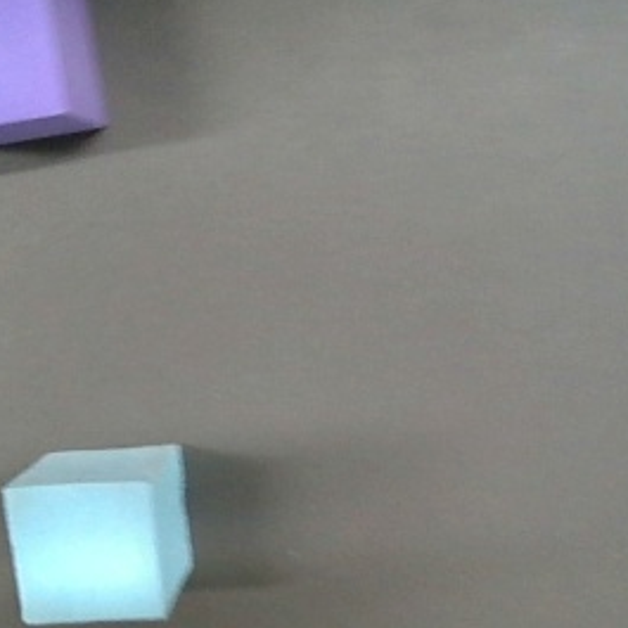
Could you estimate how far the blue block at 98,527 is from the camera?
14.4 in.
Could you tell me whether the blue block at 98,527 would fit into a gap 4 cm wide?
No.
